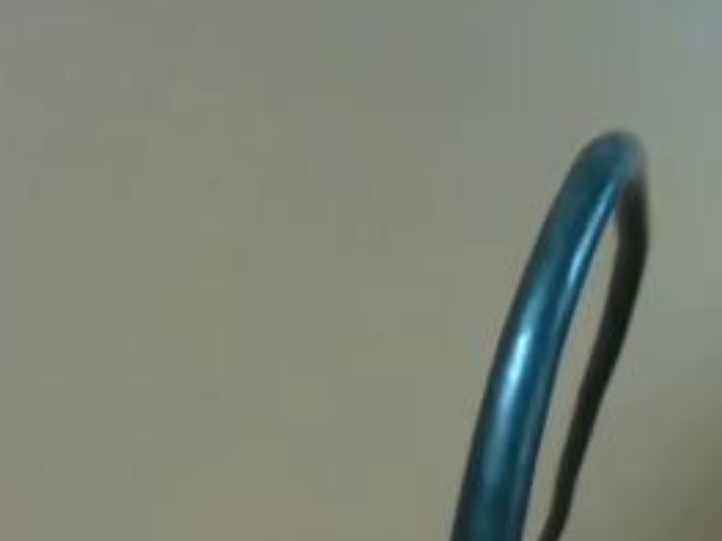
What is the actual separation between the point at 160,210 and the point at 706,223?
14.73 inches

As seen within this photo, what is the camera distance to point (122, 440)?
51.7 centimetres

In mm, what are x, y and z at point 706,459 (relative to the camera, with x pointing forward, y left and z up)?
(728, -298, -163)

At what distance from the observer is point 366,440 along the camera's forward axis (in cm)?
58.1

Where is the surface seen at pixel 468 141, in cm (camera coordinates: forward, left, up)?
(51.7, -6.3, 7.4)

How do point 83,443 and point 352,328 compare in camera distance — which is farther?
point 352,328

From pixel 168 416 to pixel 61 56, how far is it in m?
0.205

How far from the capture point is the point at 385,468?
0.598 m

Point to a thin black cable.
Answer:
(528,344)

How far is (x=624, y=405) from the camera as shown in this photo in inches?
25.96

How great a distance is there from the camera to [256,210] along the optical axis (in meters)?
0.489

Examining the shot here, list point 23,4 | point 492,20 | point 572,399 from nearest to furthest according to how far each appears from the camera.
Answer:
1. point 23,4
2. point 492,20
3. point 572,399

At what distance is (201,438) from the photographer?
21.06 inches

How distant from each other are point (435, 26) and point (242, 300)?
0.596ft

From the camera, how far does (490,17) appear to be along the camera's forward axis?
0.492 m

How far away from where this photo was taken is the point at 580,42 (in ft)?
1.700

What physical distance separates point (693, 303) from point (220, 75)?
0.385m

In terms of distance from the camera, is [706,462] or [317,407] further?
[706,462]
